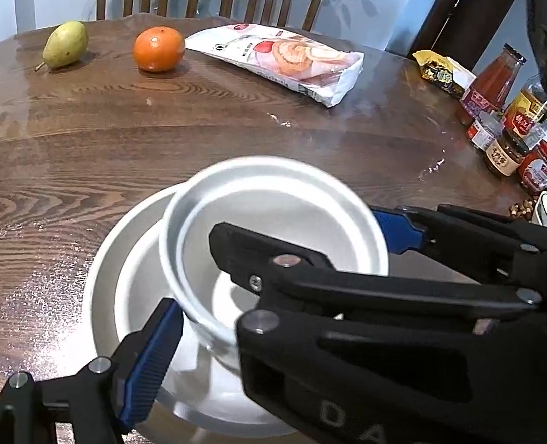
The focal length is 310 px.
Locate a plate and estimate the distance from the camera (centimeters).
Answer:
(134, 278), 12.4 centimeters

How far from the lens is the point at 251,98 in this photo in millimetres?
318

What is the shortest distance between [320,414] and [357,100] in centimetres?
41.2

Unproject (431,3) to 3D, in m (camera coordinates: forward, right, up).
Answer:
(2.386, 1.698, 2.377)

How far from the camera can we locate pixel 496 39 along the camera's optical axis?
1.89m

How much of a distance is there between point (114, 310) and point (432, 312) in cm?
12.1

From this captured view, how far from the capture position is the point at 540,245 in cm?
8.2

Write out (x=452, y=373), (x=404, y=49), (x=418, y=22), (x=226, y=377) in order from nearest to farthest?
(x=452, y=373)
(x=226, y=377)
(x=418, y=22)
(x=404, y=49)

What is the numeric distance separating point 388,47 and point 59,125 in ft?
11.35

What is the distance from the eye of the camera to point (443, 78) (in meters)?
0.52

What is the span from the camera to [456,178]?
345 mm

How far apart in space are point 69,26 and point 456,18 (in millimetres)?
3650

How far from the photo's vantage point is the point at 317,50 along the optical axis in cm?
31.7

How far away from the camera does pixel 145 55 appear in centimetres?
27.7

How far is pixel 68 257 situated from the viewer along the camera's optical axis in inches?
6.55

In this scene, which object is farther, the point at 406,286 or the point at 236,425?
the point at 236,425

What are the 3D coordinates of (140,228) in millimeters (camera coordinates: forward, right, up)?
(132, -61, -3)

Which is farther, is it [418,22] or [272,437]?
[418,22]
